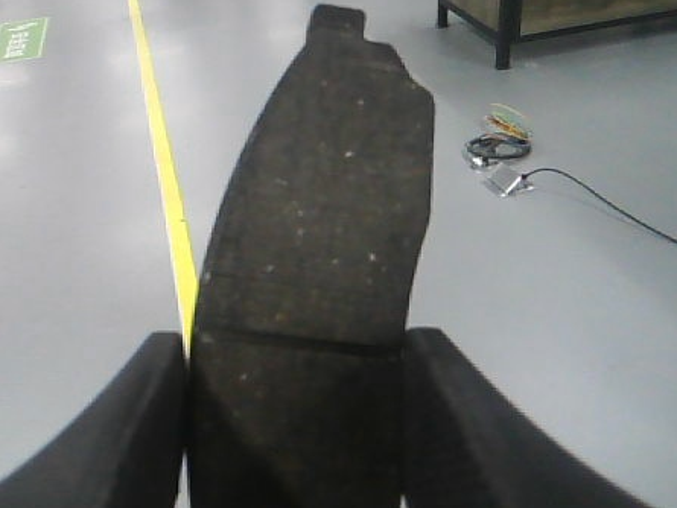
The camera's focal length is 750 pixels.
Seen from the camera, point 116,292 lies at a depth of 1.8m.
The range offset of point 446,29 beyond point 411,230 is 3.2m.
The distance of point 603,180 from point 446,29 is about 1.5m.
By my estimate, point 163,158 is 2.4m from the camera.
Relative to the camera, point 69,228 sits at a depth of 2.1m.
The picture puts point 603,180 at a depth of 2.2m.
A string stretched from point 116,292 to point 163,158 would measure 0.7m.
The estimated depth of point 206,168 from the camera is 2.4m.
